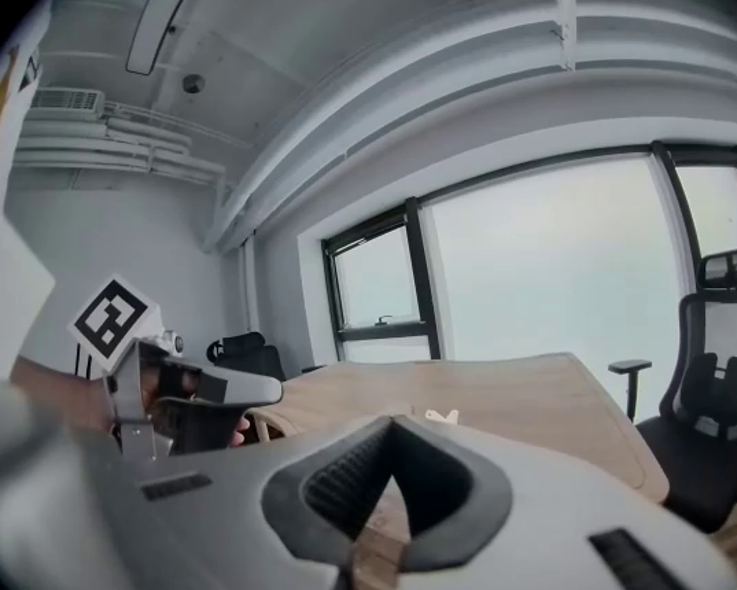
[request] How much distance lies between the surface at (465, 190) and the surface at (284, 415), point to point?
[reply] 1.52 m
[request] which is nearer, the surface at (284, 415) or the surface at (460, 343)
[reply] the surface at (284, 415)
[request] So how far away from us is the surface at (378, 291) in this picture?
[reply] 1.64 m
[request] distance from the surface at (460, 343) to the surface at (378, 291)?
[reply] 0.74 m
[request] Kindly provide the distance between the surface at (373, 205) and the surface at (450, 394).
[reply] 1.28 m
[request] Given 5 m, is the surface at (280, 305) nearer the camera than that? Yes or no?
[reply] yes
